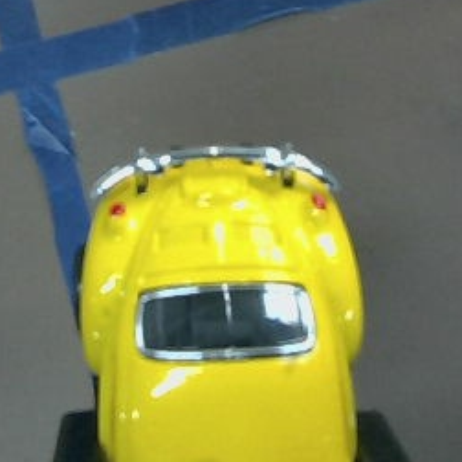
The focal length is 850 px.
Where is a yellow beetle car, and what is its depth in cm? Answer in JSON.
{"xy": [219, 296], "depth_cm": 12.8}
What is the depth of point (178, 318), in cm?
12.7
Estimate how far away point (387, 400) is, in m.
0.21
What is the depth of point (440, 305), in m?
0.21
